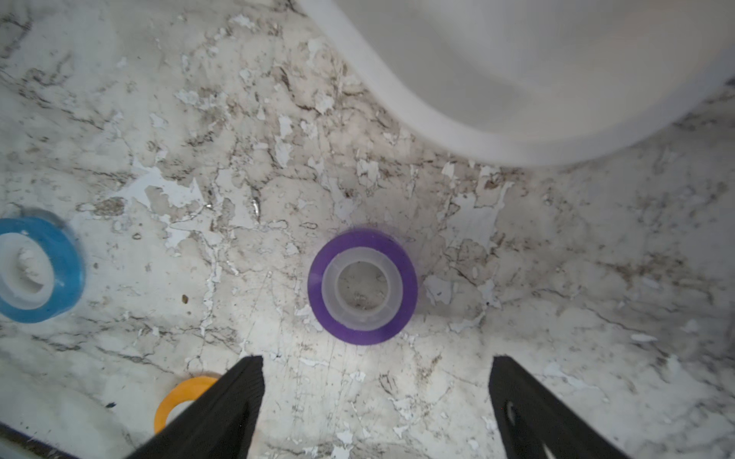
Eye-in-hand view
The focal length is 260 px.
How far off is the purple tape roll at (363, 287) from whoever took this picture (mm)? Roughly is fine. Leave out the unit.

133

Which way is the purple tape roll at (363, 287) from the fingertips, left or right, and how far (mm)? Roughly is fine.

4 to the left

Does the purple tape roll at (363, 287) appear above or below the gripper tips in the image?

above

